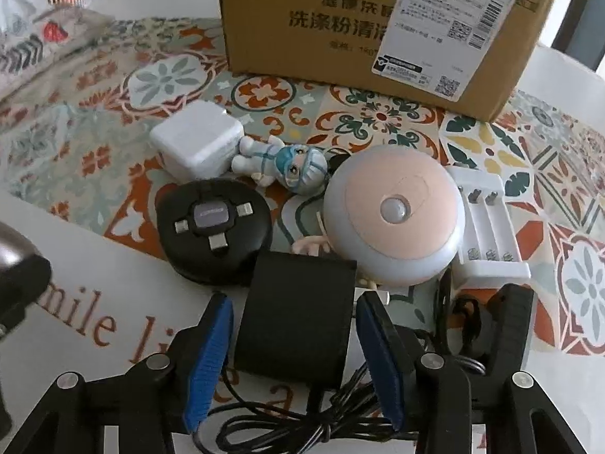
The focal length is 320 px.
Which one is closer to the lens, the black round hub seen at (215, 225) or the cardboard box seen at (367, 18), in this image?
The black round hub
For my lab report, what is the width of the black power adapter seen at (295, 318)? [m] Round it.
0.04 metres
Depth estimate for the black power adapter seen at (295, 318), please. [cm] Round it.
11 centimetres
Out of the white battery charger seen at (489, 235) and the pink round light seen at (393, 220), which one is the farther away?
The white battery charger
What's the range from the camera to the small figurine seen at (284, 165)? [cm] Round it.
16 centimetres
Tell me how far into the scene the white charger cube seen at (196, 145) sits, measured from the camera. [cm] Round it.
16 centimetres
